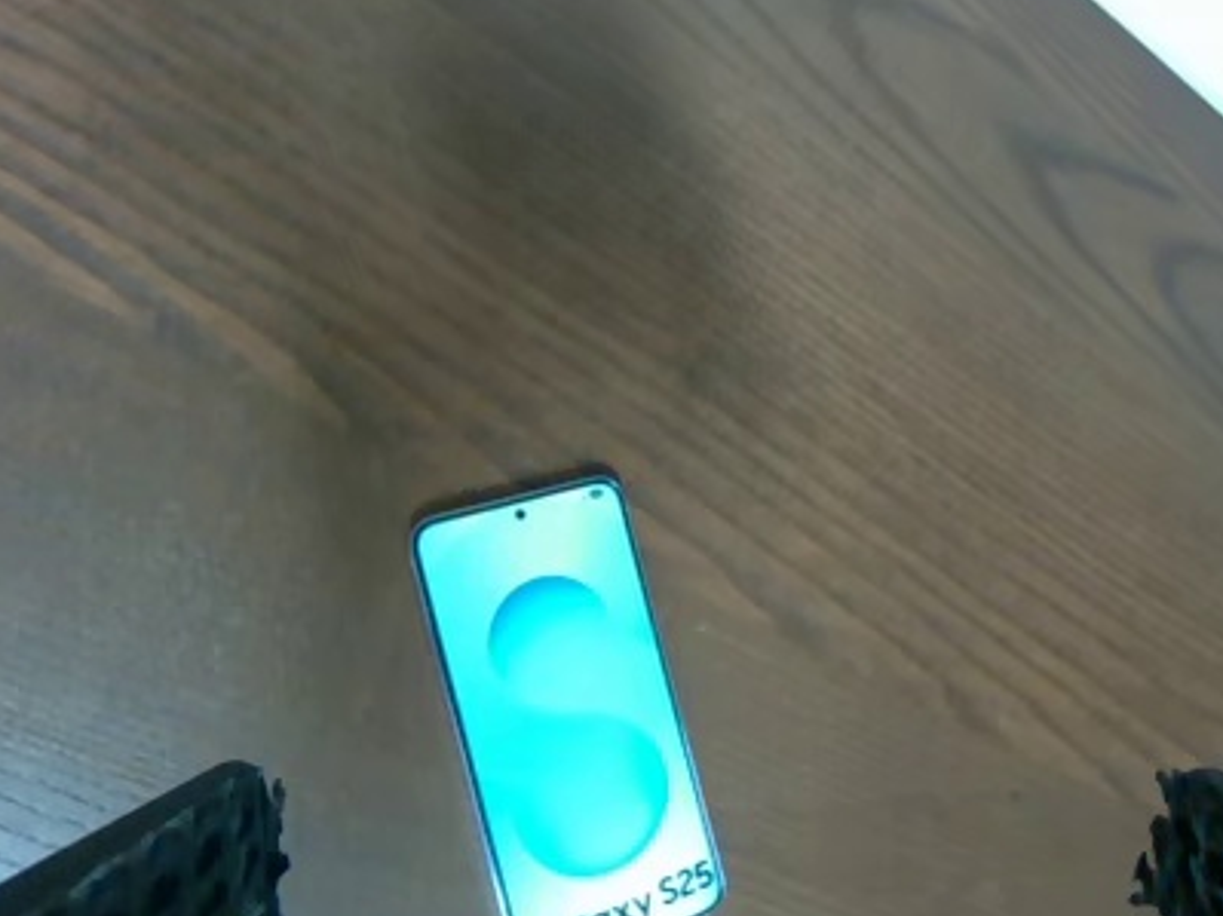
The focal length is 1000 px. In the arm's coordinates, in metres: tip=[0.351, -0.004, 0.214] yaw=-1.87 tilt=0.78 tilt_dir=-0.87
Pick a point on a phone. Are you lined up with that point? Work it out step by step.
Phone: at (605, 865)
Where the gripper would land if lowered straight down: (347, 707)
Gap right in the picture: about 0.079 m
Gap up in the picture: about -0.049 m
Picture right, in the arm's axes = (cos(yaw), sin(yaw)) = (cos(-1.87), sin(-1.87)) = (-0.295, -0.956)
Picture up, in the arm's axes = (-sin(yaw), cos(yaw)) = (0.956, -0.295)
Move = gap right * picture right + gap up * picture up = 0.079 * (-0.295, -0.956) + (-0.049) * (0.956, -0.295) = (-0.070, -0.061) m
Target = tip + move = (0.351, -0.004) + (-0.070, -0.061) = (0.281, -0.065) m
Length of the move = sqrt((-0.070)^2 + (-0.061)^2) = 0.093 m
Lined up (within 0.02 m)? 0.093 >= 0.02, so no
